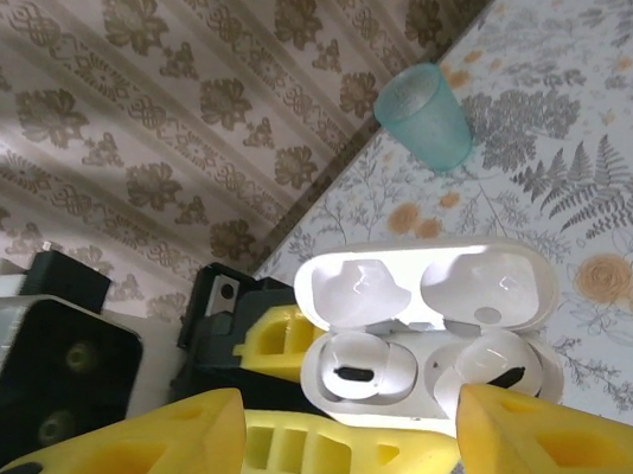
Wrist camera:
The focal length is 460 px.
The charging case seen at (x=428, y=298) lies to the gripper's right.
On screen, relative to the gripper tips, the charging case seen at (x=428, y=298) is higher.
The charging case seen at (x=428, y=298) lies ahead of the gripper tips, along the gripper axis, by 1.9 centimeters.
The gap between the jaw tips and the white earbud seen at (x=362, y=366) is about 1.1 centimeters.
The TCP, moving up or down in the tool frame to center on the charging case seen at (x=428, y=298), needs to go 1.4 centimeters up.
